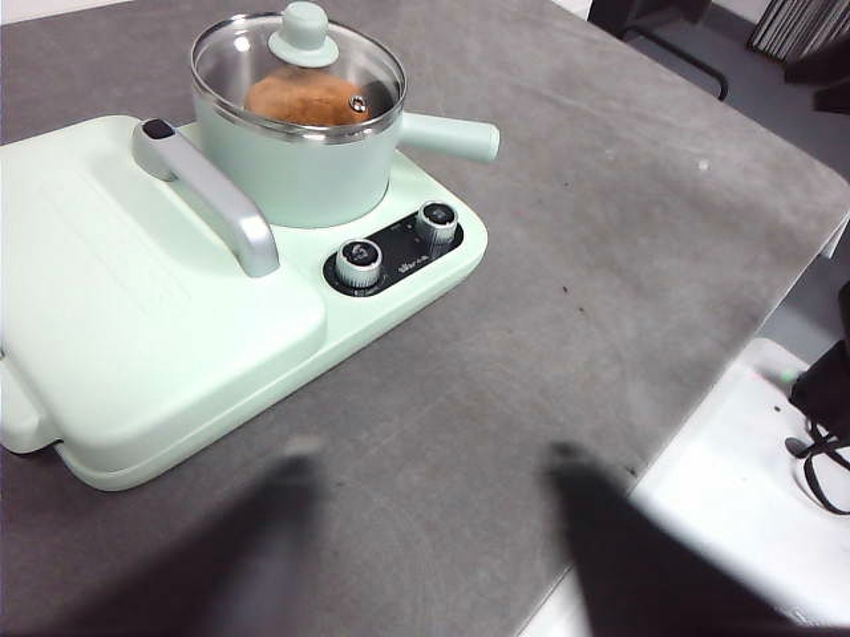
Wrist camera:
To center the lid at (290, 72) on the tool axis, the gripper moves 106 millimetres left and 85 millimetres up.
Of the stubby rounded side handle at (461, 138) and the curved chrome handle at (166, 155), the one closer to the gripper's fingertips is the curved chrome handle.
Along the gripper's pointing direction, the lid at (290, 72) lies ahead of the fingertips by 367 millimetres.
